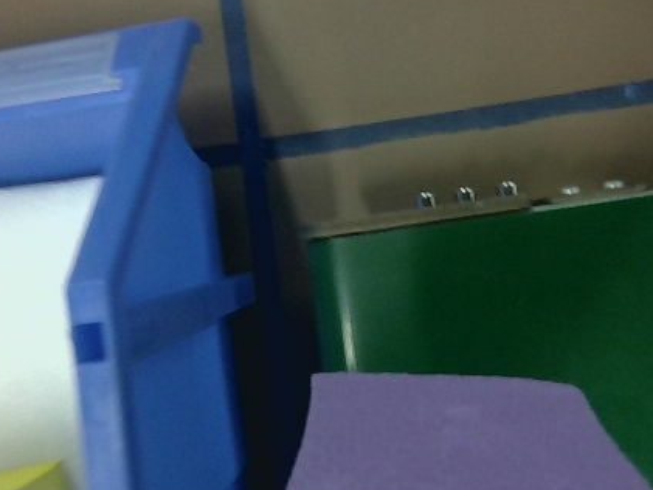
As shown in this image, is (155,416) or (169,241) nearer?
(155,416)

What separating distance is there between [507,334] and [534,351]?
0.01m

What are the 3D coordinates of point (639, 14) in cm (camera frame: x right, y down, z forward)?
(13.0, -9.6, 29.0)

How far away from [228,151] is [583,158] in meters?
0.15

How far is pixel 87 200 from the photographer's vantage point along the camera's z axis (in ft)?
0.99

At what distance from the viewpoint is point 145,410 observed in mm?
213

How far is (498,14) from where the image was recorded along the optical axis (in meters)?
0.30

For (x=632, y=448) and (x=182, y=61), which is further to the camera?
(x=182, y=61)

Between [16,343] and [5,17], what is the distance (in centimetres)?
14.8

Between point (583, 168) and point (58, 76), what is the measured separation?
20.8 centimetres

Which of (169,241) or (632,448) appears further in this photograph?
(169,241)

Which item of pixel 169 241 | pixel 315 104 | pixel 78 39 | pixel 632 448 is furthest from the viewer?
pixel 315 104

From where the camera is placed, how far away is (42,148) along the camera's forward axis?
0.29 m

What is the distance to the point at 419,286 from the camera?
239 millimetres

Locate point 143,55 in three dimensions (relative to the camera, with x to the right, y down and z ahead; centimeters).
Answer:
(-6.5, -6.8, 26.5)

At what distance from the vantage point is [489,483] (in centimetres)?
11.5

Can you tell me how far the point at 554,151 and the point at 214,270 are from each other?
0.15 meters

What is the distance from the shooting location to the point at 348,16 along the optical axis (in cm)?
31.2

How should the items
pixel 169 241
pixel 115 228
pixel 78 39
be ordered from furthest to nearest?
pixel 78 39 → pixel 169 241 → pixel 115 228

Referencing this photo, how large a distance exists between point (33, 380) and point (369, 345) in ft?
0.51

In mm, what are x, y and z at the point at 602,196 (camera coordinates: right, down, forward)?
(92, -16, 232)

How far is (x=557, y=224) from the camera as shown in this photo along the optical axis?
0.760ft

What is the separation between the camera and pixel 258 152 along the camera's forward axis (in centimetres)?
32.0
